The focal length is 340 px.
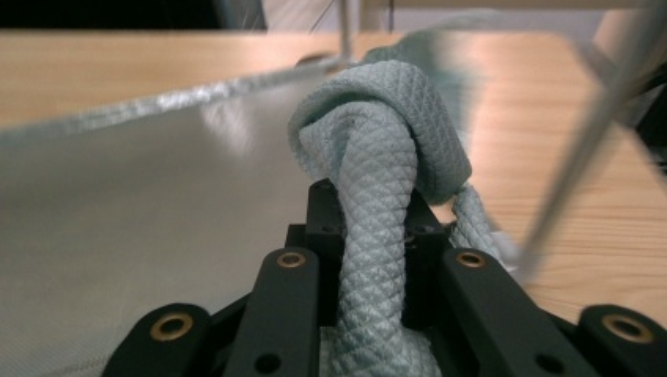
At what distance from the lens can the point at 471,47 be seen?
358 mm

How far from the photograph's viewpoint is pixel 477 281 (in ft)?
0.21

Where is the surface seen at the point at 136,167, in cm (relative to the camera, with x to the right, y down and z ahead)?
(-14.8, -1.6, 25.6)

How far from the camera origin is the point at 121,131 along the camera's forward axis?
0.966 ft

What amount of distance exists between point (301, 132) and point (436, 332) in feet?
0.21

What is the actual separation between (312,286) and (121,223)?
0.656ft

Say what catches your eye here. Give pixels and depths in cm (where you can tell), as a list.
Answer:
- blurred chrome post (582,157)
- pale blue-green waffle-weave cloth (376,204): 7.9 cm

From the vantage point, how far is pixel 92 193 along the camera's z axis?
23.9 centimetres

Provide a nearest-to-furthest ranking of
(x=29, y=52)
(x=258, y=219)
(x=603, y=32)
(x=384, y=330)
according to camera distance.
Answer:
(x=384, y=330) → (x=258, y=219) → (x=29, y=52) → (x=603, y=32)

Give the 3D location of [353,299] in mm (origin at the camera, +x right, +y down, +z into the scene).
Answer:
(4, 24, 74)

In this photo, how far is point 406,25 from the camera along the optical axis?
1.46 m

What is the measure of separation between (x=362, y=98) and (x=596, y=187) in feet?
0.64

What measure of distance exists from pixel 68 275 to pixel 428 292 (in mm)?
207

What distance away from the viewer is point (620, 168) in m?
0.22

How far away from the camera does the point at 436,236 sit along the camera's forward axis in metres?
0.08

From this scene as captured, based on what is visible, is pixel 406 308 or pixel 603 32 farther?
pixel 603 32

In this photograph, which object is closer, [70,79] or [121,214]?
[121,214]

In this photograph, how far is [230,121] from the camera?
11.41 inches
